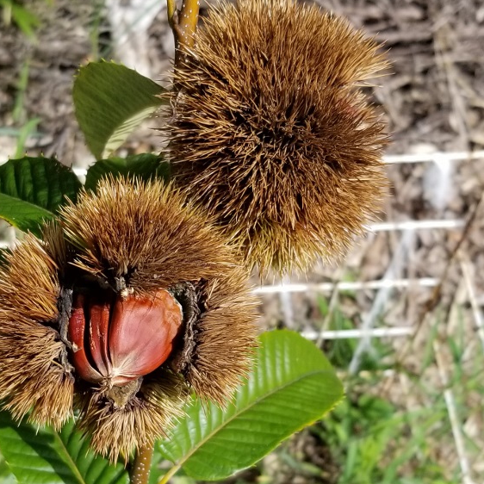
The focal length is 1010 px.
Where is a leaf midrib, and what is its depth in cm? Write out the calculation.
Pixel: (245, 410)
Opposite edges: (176, 462), (331, 370)
Span in pixels = √((331 - 176)² + (462 - 370)²) = 180 px
True span ≈ 6.1 cm
Depth = focal length × true span / span in pixels = 1010 × 6.1 / 180 = 34.2 cm
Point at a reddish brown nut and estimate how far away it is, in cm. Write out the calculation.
Pixel: (122, 335)
Opposite edges: (72, 350), (182, 316)
Span in pixels = √((182 - 72)² + (350 - 316)²) = 115 px
True span ≈ 3.2 cm
Depth = focal length × true span / span in pixels = 1010 × 3.2 / 115 = 28.1 cm
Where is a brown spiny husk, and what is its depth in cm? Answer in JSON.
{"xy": [120, 265], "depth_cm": 28.0}
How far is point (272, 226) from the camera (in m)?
0.291
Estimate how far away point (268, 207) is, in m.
0.288
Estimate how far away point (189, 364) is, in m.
0.289
